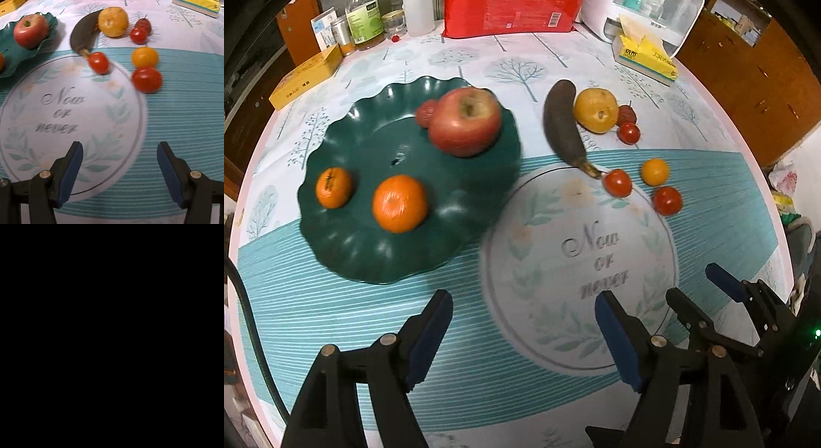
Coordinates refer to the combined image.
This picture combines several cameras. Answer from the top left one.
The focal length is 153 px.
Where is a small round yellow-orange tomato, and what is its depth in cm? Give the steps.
Position in the image: (144, 56)
Edges: (131, 58), (158, 56)
Apparent size = √((158 - 131)² + (58 - 56)²) = 27 px
True size ≈ 3.5 cm
Depth = focal length · true size / apparent size = 153 · 3.5 / 27 = 19.8 cm
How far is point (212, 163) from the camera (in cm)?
13.4
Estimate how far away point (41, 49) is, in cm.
24.0
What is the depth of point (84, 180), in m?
0.13
